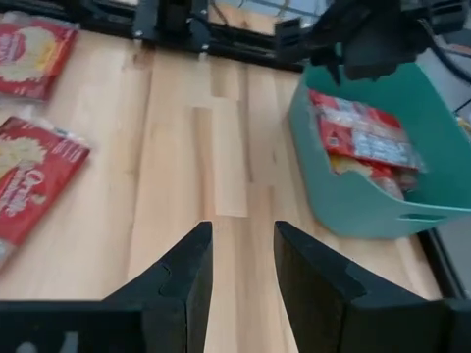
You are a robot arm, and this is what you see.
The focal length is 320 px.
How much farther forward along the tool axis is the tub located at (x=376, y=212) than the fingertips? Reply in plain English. The forward offset of the tub located at (x=376, y=212) from the gripper's fingertips along the approach axis is 20.5 cm.
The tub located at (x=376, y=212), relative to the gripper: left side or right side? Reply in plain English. Relative to the end effector, the tub located at (x=376, y=212) falls on the right.
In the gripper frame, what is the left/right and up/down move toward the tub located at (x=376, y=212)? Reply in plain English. In the gripper's own frame, pointing the fingers straight at the tub located at (x=376, y=212) calls for a shift of 15.7 cm right and 9.5 cm down.
